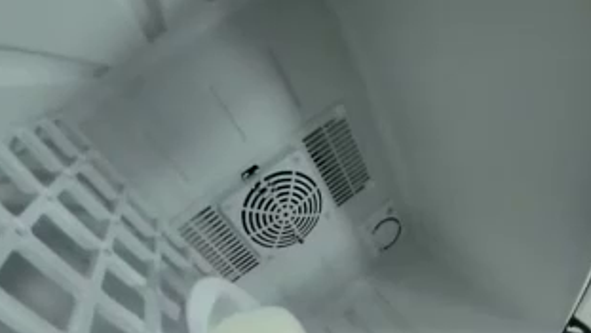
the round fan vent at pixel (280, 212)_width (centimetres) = 8.1
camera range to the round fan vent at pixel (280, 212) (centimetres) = 26.5
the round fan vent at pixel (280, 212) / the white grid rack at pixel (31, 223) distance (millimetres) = 200
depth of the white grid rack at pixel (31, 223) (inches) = 3.3
